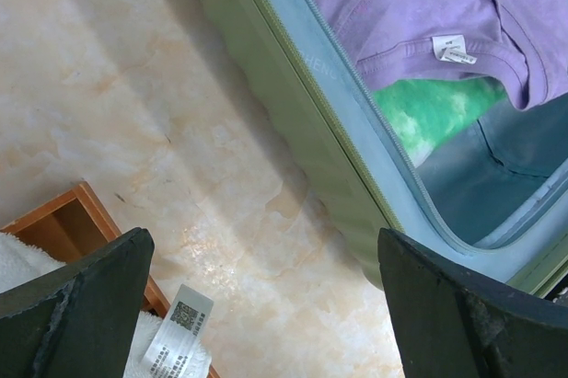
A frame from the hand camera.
[request] Is it a move to the right to line the TCP up with the purple cloth located at column 388, row 6? Yes or no?
[reply] Yes.
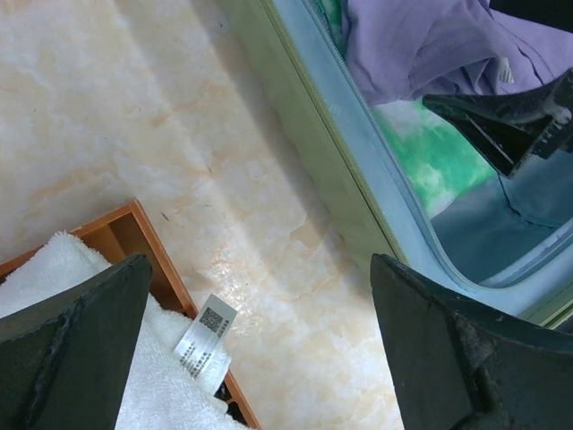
[request] Is it a move to the right to line the TCP up with the purple cloth located at column 427, row 47? Yes or no?
[reply] Yes.
